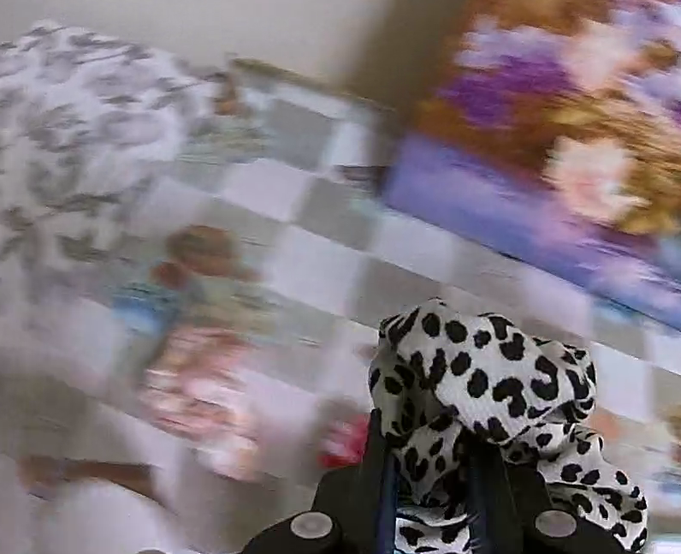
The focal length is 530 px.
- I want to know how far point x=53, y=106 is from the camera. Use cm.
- 43.3 centimeters
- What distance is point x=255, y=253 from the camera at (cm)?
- 38.8 centimeters
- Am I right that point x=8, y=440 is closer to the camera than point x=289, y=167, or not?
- yes
